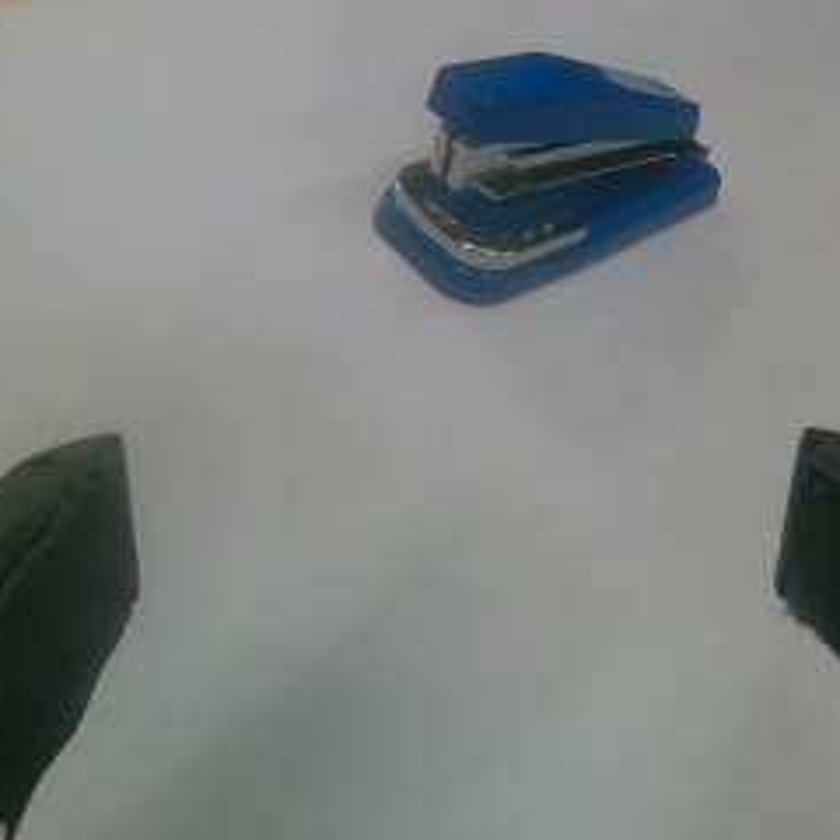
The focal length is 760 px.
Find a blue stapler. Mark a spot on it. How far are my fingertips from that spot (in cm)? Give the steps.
Where the fingertips would meet: at (446, 470), depth ≈ 11.4 cm
Blue stapler: at (568, 166), depth ≈ 24.5 cm
Ahead = object depth − fingertip depth = 24.5 − 11.4 = 13.1 cm
Right of the fingertips ≈ 5.1 cm
Down from the fingertips ≈ -8.9 cm
Total distance = √(ahead² + right² + down²) = √(13.1² + 5.1² + (-8.9)²) = 16.6 cm
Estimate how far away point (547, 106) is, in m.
0.216
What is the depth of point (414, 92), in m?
0.321
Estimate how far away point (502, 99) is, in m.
0.205
